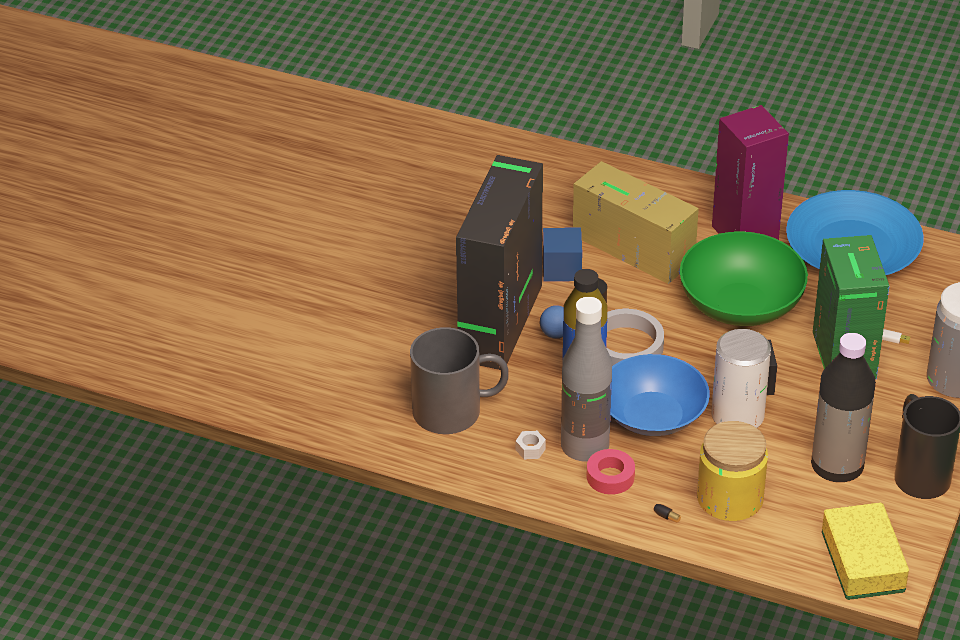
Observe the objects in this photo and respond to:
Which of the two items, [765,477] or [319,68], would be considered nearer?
[765,477]

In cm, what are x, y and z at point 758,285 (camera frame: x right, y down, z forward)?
(36.8, -4.6, 324.7)

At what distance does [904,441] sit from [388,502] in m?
1.473

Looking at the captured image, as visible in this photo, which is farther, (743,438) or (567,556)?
(567,556)

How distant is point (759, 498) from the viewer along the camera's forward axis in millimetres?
2929

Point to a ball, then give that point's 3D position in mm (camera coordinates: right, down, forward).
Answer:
(552, 321), at (93, 2, 3152)

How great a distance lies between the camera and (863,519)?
288.7cm

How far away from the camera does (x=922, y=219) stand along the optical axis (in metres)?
4.779

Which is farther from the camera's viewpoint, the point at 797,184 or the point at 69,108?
the point at 797,184

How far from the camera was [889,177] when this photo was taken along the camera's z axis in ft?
15.996

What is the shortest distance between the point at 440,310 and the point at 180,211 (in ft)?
1.363

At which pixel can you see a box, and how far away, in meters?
(850, 297), 3.017 meters

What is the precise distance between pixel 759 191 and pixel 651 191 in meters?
0.142

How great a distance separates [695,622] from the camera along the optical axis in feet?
13.208

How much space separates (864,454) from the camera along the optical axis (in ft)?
9.761

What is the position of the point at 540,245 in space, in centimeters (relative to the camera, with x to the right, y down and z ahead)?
(7.9, -9.7, 319.7)

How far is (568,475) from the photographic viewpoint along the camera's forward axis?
2.999 m

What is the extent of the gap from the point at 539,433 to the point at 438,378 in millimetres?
147

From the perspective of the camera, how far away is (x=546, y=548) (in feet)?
13.615
